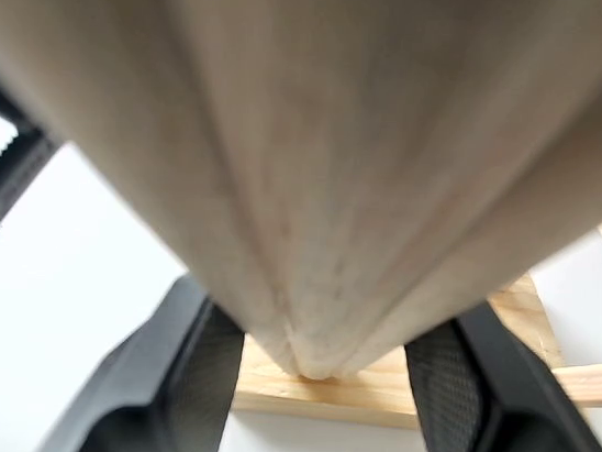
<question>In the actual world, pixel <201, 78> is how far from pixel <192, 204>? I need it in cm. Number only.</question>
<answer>1.7</answer>
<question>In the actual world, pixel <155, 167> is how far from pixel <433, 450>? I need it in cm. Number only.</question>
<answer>7.6</answer>
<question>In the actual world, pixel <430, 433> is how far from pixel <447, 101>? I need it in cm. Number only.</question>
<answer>6.7</answer>
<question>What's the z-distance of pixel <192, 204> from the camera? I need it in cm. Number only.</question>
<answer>4.8</answer>
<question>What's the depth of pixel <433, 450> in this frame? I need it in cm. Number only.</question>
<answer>6.7</answer>
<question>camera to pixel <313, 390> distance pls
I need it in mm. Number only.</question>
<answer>141</answer>
